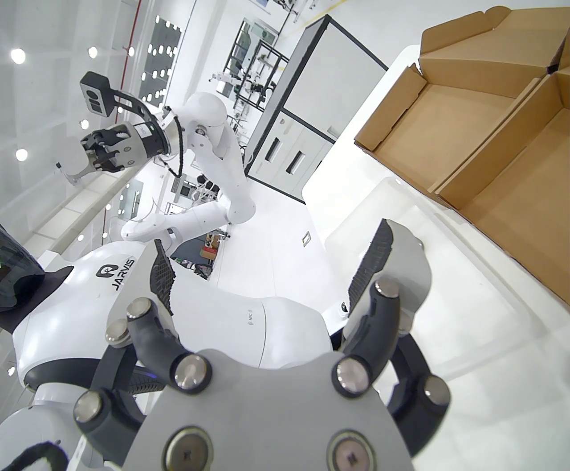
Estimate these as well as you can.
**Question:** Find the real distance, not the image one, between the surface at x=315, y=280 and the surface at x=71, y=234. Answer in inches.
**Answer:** Somewhere around 213.9 inches.

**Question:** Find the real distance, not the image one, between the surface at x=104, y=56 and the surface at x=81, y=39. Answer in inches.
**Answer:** Somewhere around 29.1 inches.

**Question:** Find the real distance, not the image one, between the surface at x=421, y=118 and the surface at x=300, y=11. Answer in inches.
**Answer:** Somewhere around 215.0 inches.

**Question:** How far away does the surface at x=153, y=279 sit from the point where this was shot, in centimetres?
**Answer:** The depth is 9.5 centimetres.

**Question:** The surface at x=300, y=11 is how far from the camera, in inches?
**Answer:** Looks like 159.3 inches.

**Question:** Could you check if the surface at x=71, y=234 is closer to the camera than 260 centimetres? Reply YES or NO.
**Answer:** NO

